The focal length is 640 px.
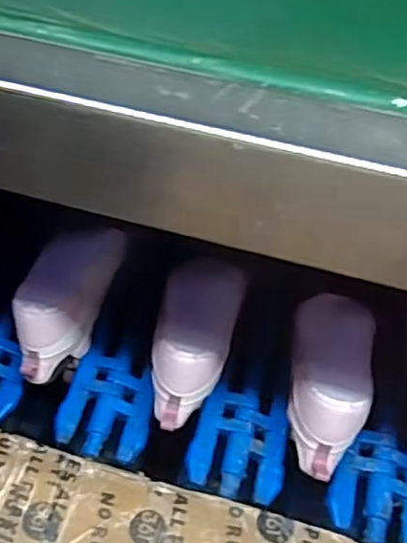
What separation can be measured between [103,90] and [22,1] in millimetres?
86

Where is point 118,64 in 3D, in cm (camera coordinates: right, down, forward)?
(-4.4, -10.2, 32.6)

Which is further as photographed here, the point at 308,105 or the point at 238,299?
the point at 238,299

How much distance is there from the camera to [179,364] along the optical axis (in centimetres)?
58.4

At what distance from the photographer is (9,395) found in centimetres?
65.9

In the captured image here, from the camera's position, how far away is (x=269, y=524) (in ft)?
1.867

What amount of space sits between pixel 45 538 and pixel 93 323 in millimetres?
236

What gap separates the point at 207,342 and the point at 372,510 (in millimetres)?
228

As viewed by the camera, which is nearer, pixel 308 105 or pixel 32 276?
pixel 308 105

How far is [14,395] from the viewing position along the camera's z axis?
2.172 feet

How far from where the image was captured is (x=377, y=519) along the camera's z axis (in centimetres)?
62.7

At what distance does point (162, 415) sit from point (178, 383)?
0.040 metres

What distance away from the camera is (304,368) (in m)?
0.624

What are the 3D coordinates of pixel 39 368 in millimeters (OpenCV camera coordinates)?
(-164, 97, 618)

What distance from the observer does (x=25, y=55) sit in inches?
12.66

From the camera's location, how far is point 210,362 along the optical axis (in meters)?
0.603

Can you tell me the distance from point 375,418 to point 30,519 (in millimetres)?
431

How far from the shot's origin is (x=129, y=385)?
674 millimetres

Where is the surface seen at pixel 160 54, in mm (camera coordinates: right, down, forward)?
(-24, -108, 336)
